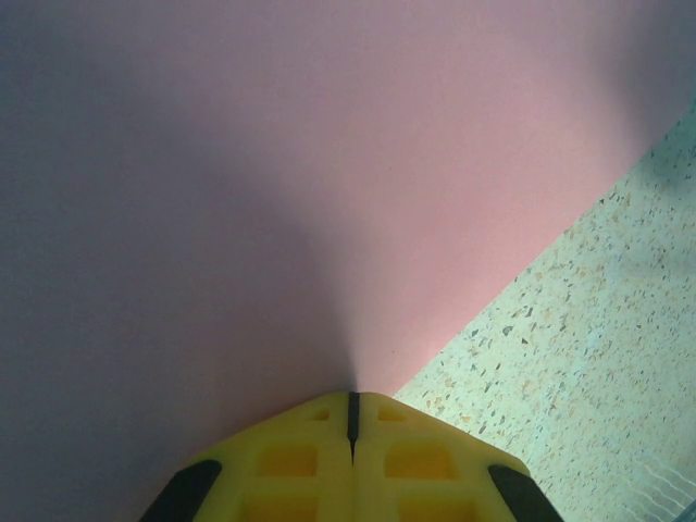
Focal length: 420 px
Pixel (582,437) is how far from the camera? approximately 18.4 centimeters
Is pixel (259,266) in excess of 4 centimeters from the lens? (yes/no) yes
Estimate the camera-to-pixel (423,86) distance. approximately 7.7 centimeters
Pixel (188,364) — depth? approximately 6.9 centimeters
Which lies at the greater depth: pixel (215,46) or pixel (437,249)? pixel (437,249)
